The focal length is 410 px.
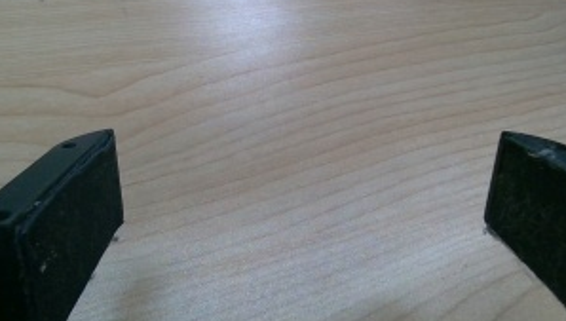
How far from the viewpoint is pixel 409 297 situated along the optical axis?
11.7 cm

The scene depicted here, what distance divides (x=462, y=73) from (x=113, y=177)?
5.93 inches

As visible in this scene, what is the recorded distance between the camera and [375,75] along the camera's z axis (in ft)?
0.560

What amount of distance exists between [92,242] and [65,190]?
0.016 m

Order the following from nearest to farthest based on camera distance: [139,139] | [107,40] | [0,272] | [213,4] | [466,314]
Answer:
[0,272]
[466,314]
[139,139]
[107,40]
[213,4]

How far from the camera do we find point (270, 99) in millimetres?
155

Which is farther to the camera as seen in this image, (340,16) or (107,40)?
(340,16)

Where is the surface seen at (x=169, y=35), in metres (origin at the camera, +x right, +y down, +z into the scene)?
(-0.048, -0.053, 0.170)

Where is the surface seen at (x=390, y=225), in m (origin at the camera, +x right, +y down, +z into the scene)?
(0.033, 0.020, 0.130)

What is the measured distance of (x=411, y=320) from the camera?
0.114 metres

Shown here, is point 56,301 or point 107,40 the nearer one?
point 56,301

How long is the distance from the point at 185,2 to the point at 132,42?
3.6 cm

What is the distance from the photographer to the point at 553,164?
7.6 cm

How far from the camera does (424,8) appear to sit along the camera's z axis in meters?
0.205

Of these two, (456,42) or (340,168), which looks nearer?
(340,168)

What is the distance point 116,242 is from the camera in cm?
11.5

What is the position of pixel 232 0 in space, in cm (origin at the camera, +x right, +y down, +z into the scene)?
(-2.4, -7.5, 18.9)

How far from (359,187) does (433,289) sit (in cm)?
3.7

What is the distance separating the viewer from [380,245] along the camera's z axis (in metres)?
0.126

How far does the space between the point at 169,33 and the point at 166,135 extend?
56 mm

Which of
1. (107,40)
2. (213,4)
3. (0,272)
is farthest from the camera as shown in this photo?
(213,4)

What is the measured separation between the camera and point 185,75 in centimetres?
15.7

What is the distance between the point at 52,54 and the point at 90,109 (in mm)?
35
